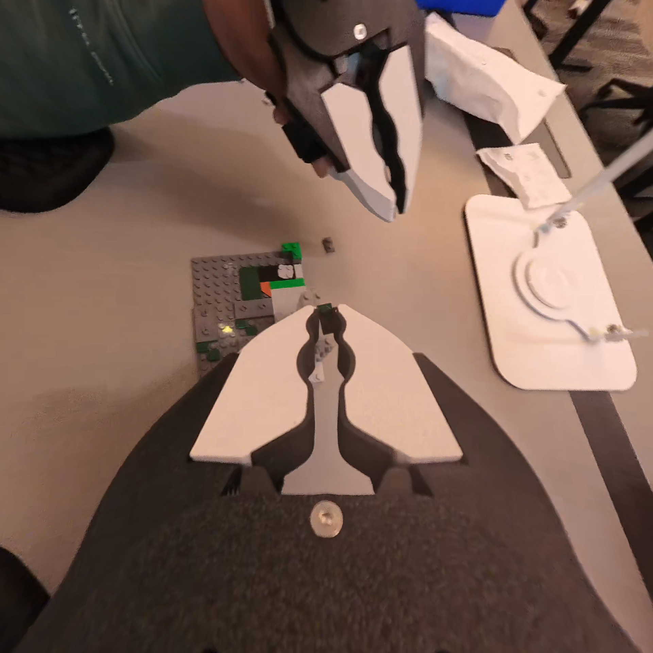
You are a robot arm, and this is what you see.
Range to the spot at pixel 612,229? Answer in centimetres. 35.2 cm
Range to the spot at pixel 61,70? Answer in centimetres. 19.2 cm
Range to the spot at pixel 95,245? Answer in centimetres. 23.9 cm
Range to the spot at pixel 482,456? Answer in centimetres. 6.4 cm
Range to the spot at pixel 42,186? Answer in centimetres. 23.0 cm
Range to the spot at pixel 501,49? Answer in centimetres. 43.4 cm
